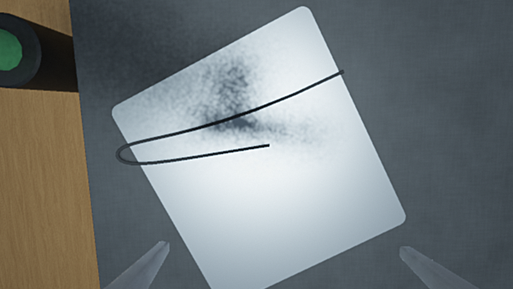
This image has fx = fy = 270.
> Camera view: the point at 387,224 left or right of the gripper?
right
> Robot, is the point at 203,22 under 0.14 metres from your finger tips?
no
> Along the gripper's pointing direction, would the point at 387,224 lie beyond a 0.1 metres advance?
yes
